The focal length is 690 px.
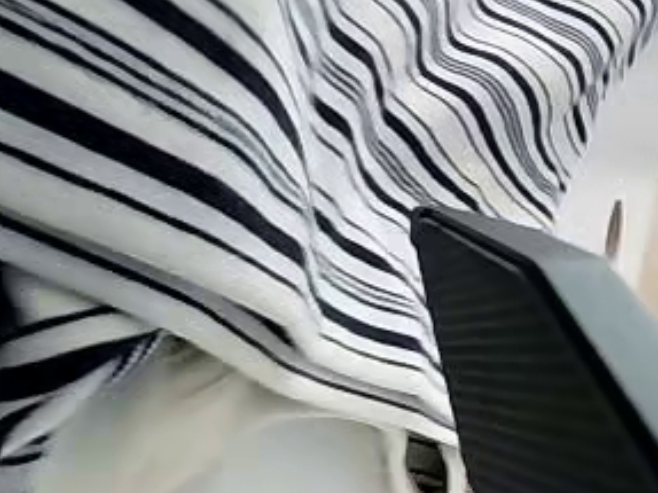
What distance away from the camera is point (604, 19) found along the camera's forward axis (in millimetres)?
240

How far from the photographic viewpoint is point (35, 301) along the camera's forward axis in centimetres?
7.7

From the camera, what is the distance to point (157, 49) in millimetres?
77

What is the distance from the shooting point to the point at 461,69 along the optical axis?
0.193 m

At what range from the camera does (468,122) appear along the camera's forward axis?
194 mm

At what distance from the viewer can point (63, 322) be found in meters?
0.080

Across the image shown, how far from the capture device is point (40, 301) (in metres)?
0.078

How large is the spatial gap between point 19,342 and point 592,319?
0.060 metres

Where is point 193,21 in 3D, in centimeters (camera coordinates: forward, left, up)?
(7.8, 1.6, 2.6)

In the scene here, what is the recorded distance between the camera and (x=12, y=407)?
7.9 centimetres

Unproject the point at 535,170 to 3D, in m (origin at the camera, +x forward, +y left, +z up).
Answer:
(0.221, -0.061, 0.023)

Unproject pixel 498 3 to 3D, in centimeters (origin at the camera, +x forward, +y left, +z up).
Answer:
(21.0, -4.9, 7.2)

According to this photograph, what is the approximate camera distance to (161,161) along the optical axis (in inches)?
3.13
